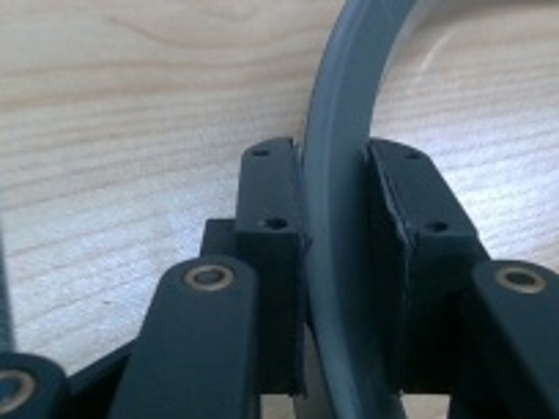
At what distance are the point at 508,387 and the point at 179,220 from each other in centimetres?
9.1

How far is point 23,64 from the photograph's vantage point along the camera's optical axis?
0.15 m

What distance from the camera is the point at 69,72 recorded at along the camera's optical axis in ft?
0.48

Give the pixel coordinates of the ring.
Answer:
(338, 154)

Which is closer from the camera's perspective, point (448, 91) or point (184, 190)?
point (184, 190)

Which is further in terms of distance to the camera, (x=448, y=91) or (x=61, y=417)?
(x=448, y=91)

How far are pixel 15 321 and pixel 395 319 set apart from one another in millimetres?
83

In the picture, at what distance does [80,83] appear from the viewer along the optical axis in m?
0.15

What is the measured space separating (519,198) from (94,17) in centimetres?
12.3

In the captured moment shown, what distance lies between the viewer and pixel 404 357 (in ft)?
0.28

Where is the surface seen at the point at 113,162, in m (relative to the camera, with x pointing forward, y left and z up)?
(0.142, 0.039, 0.011)

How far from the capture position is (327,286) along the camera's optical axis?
0.09 meters

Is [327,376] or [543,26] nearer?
[327,376]

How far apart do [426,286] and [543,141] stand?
4.32 inches

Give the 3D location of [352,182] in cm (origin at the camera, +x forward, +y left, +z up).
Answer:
(10.4, -1.3, 0.5)

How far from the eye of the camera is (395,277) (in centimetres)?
8.5

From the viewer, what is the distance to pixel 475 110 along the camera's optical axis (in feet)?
0.56

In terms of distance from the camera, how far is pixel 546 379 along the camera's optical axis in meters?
0.06
